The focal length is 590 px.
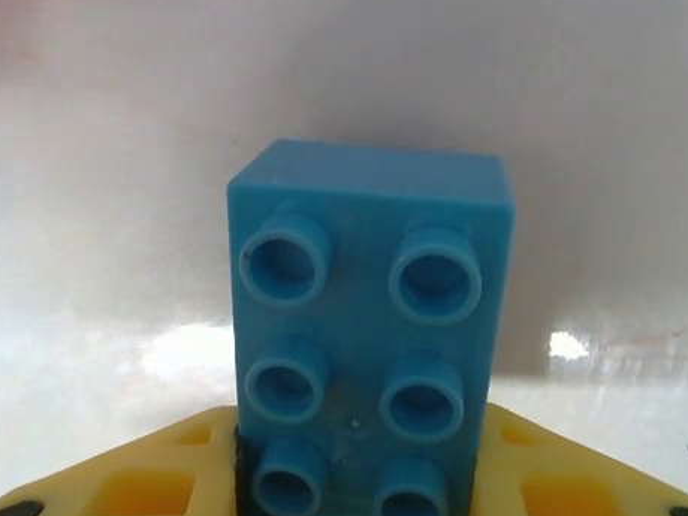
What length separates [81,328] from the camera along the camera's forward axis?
0.374 feet

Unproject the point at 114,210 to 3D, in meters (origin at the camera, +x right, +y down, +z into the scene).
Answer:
(-0.040, -0.008, 0.103)

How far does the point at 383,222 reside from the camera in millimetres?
65

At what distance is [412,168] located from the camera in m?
0.073

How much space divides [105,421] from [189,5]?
3.30 inches

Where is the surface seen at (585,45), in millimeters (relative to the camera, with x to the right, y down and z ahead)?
(35, -30, 82)

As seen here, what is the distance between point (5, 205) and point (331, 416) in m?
0.073

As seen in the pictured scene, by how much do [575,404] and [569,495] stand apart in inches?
1.57

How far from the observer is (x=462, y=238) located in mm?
63

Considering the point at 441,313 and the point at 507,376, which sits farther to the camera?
the point at 507,376

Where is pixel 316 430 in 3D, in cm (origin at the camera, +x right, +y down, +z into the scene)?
(-0.4, 2.2, 7.6)

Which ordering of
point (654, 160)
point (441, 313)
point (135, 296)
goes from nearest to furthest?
point (441, 313), point (654, 160), point (135, 296)

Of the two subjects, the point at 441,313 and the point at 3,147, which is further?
the point at 3,147

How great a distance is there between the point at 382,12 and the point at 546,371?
0.066 m

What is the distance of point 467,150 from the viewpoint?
9.1 centimetres

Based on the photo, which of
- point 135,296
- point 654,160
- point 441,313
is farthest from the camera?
point 135,296

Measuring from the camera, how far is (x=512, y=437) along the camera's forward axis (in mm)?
83

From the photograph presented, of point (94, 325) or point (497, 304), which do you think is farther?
point (94, 325)

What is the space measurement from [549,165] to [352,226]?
4.1 cm

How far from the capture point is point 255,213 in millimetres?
67

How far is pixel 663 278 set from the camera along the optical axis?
9.4cm

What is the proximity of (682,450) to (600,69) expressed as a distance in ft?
0.230

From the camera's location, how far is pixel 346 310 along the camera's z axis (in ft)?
0.227
